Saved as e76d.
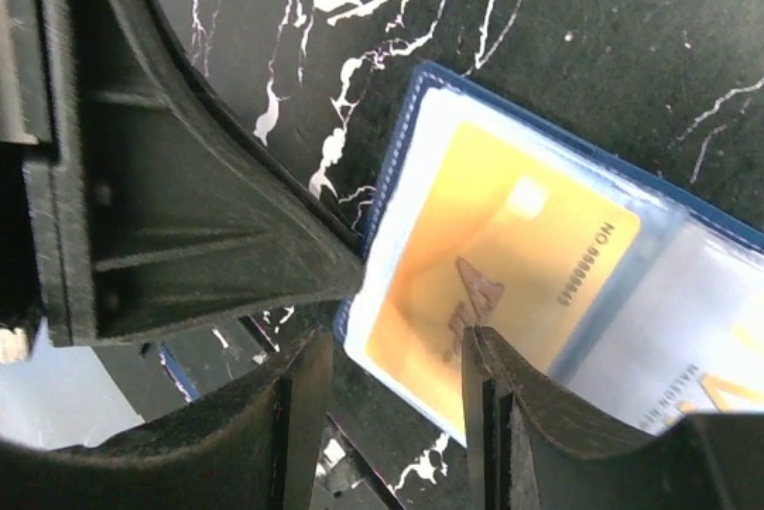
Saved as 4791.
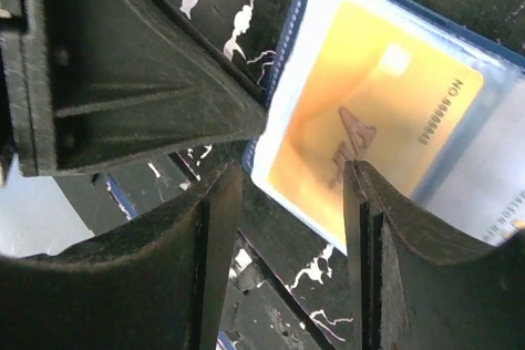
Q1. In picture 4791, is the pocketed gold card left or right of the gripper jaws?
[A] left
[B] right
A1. [B]

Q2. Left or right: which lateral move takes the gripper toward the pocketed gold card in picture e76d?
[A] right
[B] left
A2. [A]

